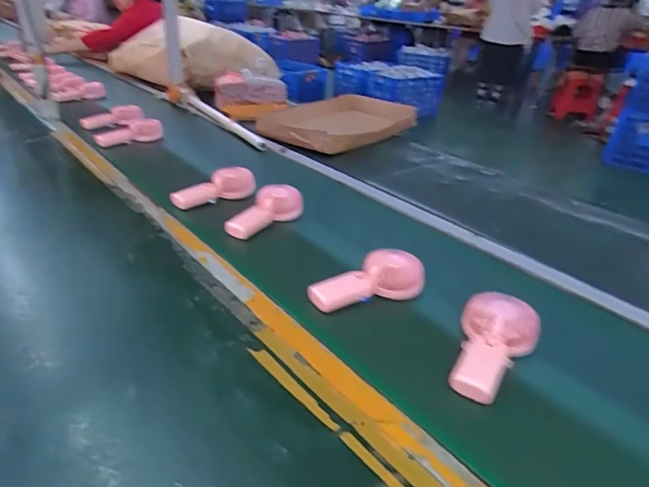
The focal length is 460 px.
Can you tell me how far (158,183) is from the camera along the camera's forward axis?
1.186 meters

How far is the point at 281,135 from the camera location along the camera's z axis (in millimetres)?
1258

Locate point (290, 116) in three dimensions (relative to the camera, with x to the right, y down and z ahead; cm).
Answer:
(-11.7, -42.6, 151.7)

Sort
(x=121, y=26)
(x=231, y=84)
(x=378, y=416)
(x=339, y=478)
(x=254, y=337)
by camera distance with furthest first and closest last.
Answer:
(x=121, y=26), (x=231, y=84), (x=254, y=337), (x=378, y=416), (x=339, y=478)

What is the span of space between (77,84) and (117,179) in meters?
0.799

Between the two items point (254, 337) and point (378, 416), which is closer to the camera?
point (378, 416)

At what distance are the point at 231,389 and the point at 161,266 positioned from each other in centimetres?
28.3

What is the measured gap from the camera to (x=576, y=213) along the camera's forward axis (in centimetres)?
102.3

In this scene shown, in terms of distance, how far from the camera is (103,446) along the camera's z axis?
17.24 inches

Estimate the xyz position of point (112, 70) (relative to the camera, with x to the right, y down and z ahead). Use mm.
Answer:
(-924, -755, 1903)

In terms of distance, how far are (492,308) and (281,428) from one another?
341mm

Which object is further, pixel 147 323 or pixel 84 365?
pixel 147 323

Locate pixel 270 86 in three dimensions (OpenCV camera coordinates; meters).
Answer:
(-0.174, -0.501, 1.438)

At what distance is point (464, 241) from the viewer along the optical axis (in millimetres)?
872

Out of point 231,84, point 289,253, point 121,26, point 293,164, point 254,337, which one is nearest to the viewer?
point 254,337

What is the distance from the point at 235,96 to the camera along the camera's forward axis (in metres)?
1.437

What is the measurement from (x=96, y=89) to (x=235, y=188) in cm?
97.4

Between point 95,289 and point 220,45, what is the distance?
1.300 m

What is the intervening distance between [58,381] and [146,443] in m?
0.151

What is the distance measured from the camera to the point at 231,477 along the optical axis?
42.3 centimetres

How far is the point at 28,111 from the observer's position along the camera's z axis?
4.382ft

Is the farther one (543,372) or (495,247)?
(495,247)

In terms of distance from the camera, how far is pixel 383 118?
157.6cm
